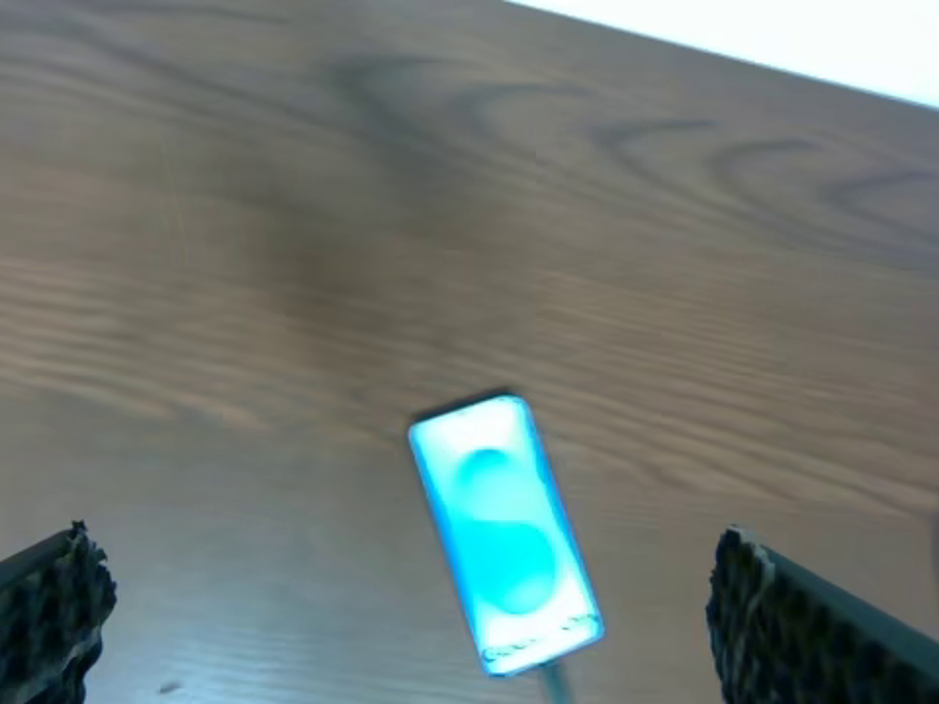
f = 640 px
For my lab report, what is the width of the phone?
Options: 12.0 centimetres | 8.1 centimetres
8.1 centimetres
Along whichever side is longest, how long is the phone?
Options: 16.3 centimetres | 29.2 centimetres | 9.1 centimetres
16.3 centimetres
